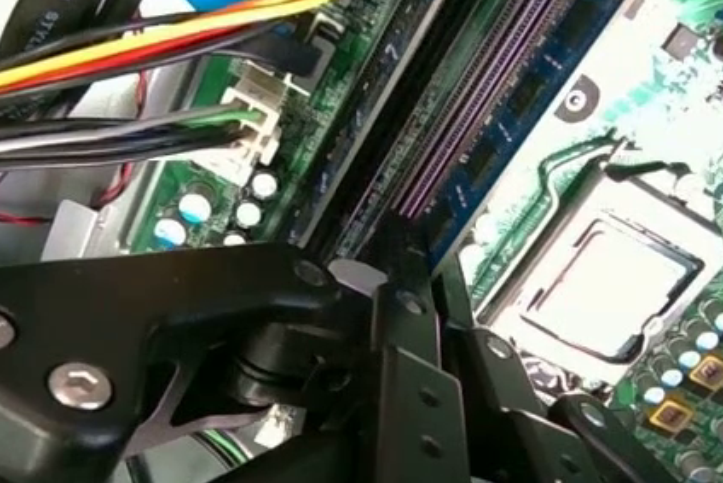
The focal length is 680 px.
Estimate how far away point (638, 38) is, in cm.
15.3
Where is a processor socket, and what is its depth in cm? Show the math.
Location: (614, 270)
Edges: (550, 360), (669, 198)
Size in pixels = √((669 - 550)² + (360 - 198)²) = 201 px
Actual size ≈ 5.4 cm
Distance from the camera = focal length × actual size / size in pixels = 680 × 5.4 / 201 = 18.3 cm
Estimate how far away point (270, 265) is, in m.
0.114
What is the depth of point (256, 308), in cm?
10.5
